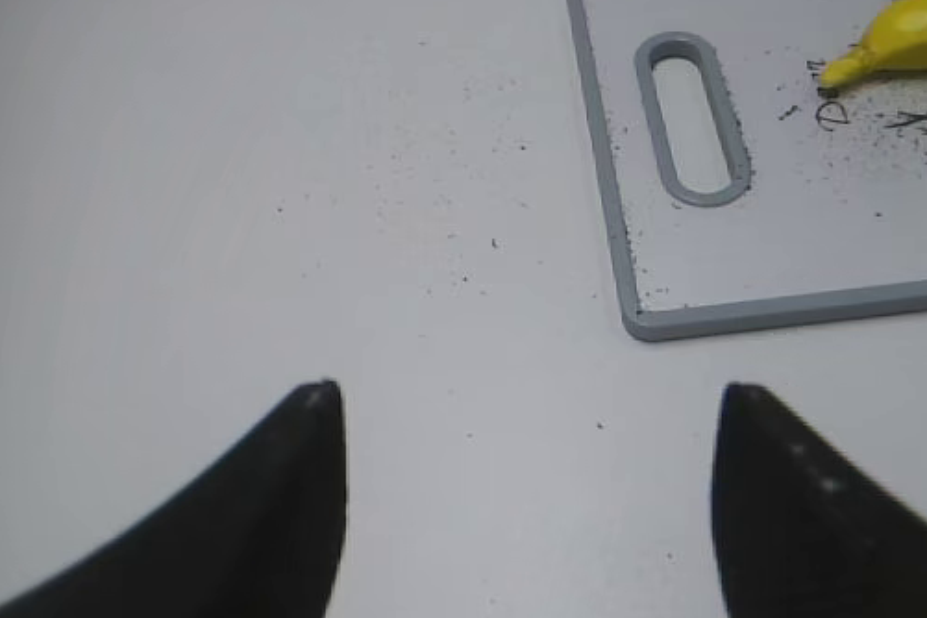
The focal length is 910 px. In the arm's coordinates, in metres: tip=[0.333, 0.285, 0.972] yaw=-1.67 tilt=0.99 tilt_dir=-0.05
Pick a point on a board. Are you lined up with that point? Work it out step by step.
Board: at (785, 241)
Going straight down, the gripper lands: below the picture
Error right in the picture ≈ 0.097 m
Error up in the picture ≈ 0.172 m
Picture right, in the arm's axes = (cos(yaw), sin(yaw)) = (cos(-1.67), sin(-1.67)) = (-0.099, -0.995)
Picture up, in the arm's axes = (-sin(yaw), cos(yaw)) = (0.995, -0.099)
Move = error right × picture right + error up × picture up = 0.097 × (-0.099, -0.995) + 0.172 × (0.995, -0.099) = (0.162, -0.114) m
New position = tip + move = (0.333, 0.285) + (0.162, -0.114) = (0.495, 0.171) m
Length of the move = √(0.162² + (-0.114)²) = 0.198 m
Lined up (within 0.02 m)? 0.198 ≥ 0.02, so no
